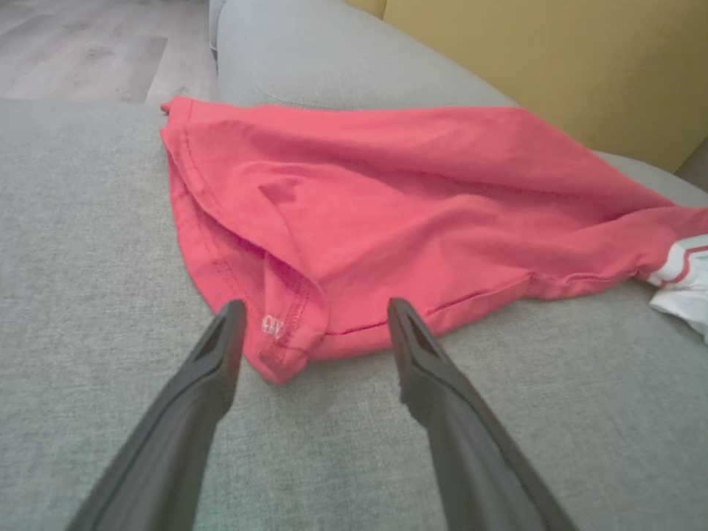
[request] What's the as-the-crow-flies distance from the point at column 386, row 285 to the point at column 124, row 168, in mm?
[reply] ~180 millimetres
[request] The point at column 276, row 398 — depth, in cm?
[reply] 13.4 centimetres.
